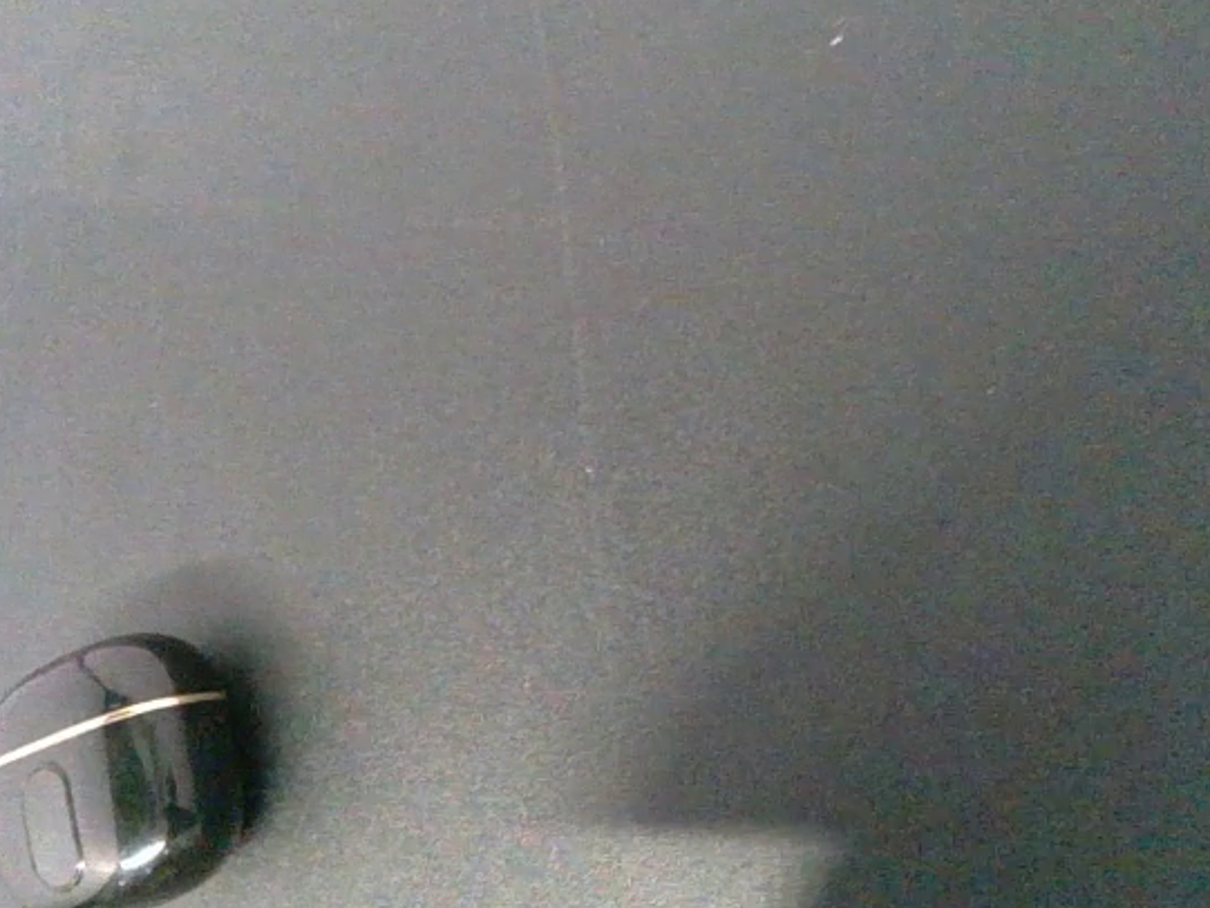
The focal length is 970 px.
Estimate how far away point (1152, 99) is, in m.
0.104
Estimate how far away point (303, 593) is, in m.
0.163
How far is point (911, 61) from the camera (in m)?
0.117
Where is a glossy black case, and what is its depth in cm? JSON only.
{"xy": [115, 788], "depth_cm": 15.3}
